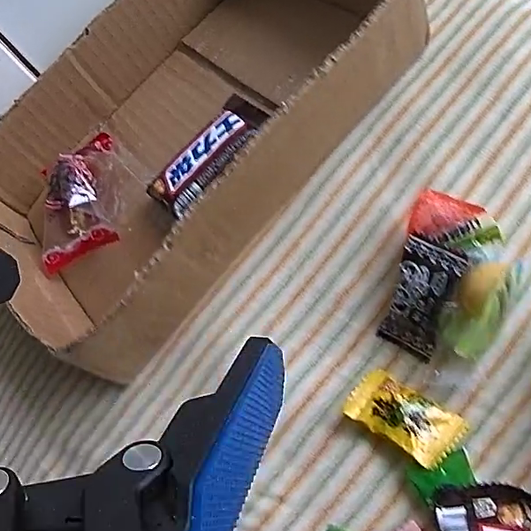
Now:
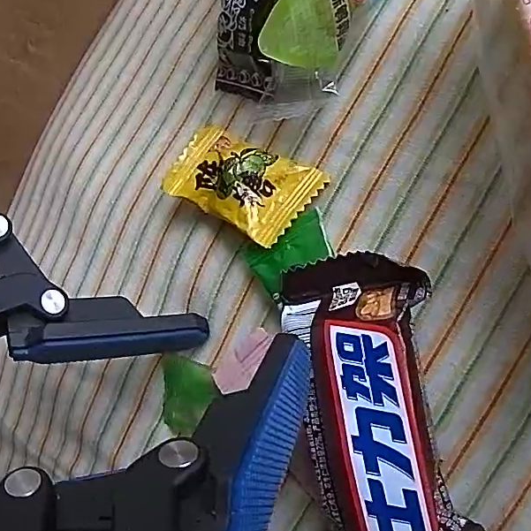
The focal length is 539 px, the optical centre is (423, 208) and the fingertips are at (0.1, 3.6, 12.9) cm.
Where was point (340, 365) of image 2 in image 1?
out of view
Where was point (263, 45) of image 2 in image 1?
[443, 333]
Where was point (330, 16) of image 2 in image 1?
[491, 319]
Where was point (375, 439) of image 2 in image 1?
out of view
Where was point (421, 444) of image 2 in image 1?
out of view
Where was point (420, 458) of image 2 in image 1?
out of view
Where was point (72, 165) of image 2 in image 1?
[227, 354]
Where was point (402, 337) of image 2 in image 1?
out of view
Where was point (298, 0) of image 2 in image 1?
[477, 310]
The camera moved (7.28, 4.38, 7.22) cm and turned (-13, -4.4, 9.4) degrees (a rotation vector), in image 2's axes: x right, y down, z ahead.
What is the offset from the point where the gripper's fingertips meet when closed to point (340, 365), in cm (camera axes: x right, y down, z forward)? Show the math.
In image 1: out of view, so can't triangulate
Depth by eye ≈ 11.5 cm
Right of the camera ≈ -1.9 cm
Down from the camera ≈ 3.5 cm
Offset = (right, down, depth) − fingertips = (-1.9, 3.5, 11.5) − (0.1, 3.6, 12.9) = (-2.0, -0.1, -1.4) cm
Would closing now pinch that exact spot? yes
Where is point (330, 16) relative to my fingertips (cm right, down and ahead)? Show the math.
In image 1: (491, 319)
Lens distortion: large, but it mostly cancels out here
Without the rotation = (491, 319) rotated by (13, 4.4, -9.4) degrees = (539, 180)
Disparity in x = 539 − 330 = 209 px
Pixels from centre = 539 − 423 = 116 px
Depth = (focal length × move right − pixels from centre × move ahead) / disparity = (539 × 7.28 − 116 × 7.22) / 209 = (3923.92 − 837.52) / 209 = 3086.4 / 209 = 14.8 cm
Right of the camera ≈ -2.7 cm
Down from the camera ≈ -5.5 cm
Offset = (right, down, depth) − fingertips = (-2.7, -5.5, 14.8) − (0.1, 3.6, 12.9) = (-2.8, -9.1, 1.9) cm
Would closing now pinch that exact spot? no
